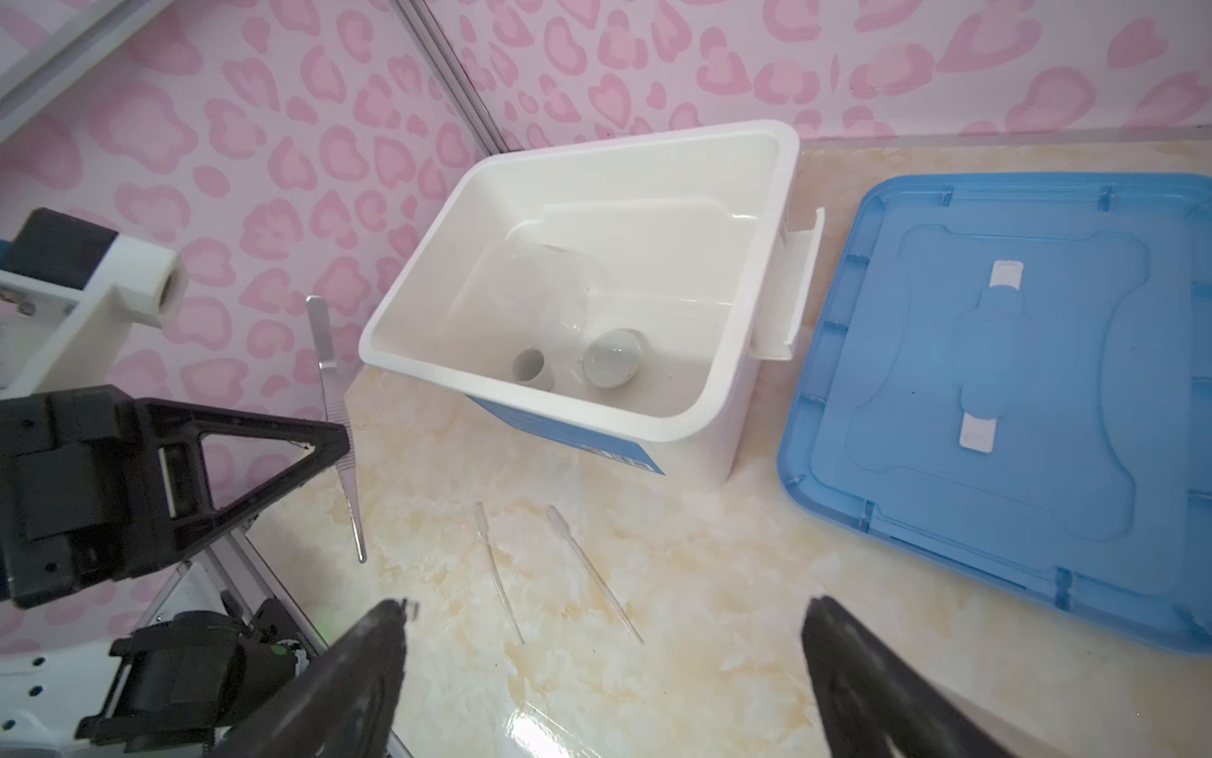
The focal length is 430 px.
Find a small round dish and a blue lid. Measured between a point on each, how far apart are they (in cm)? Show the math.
Small round dish: pixel (616, 351), depth ≈ 45.0 cm
Blue lid: pixel (999, 433), depth ≈ 30.3 cm
Offset across the image ≈ 27.7 cm
Depth offset = 45.0 − 30.3 = 14.7 cm
Straight-line distance = √(offset across the image² + depth offset²) = √(27.7² + 14.7²) = 31.4 cm
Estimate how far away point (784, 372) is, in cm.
39.2
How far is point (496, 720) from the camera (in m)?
0.350
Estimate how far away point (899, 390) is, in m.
0.342
